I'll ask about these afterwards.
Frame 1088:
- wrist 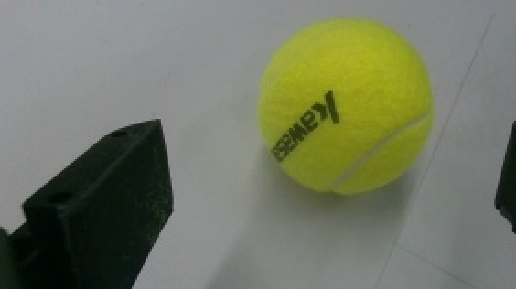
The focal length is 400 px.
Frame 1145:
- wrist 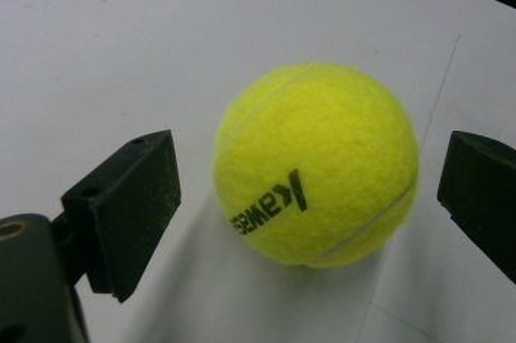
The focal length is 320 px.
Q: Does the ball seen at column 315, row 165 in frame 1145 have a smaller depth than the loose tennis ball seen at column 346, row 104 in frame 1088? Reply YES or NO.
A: YES
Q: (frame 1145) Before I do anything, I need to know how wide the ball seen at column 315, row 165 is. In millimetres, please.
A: 58 mm
